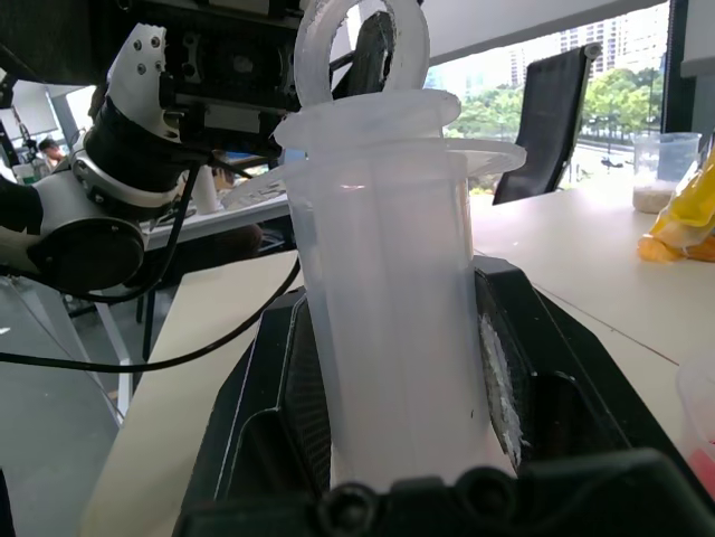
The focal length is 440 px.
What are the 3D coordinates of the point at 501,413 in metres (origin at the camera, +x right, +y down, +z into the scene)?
(0.025, 0.025, 0.075)

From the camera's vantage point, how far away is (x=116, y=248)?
289 millimetres

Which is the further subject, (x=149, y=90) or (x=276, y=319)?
(x=149, y=90)

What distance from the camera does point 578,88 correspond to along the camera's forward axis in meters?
0.95

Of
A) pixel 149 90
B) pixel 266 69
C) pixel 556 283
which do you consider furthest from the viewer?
pixel 556 283

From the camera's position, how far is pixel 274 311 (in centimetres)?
8.3

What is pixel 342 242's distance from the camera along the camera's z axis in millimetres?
76

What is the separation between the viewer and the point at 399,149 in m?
0.07

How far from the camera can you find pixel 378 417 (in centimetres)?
8.0

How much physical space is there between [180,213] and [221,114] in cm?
15.3

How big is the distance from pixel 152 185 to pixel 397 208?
0.786ft

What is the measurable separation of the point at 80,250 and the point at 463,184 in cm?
27.5

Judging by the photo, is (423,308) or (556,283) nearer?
(423,308)

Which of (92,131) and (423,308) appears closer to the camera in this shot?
(423,308)

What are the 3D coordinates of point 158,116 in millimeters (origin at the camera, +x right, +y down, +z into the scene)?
(-106, -83, 240)

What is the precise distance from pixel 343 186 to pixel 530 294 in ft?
0.12

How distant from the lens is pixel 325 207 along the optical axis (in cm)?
7.6

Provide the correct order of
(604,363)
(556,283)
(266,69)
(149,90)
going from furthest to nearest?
1. (556,283)
2. (149,90)
3. (266,69)
4. (604,363)

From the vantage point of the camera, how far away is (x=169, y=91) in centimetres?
15.1

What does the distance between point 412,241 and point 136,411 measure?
10.88 inches

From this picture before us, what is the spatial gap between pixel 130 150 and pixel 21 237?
0.09 meters

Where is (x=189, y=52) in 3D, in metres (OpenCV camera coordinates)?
(-0.054, -0.072, 0.147)

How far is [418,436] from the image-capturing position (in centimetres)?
8.0
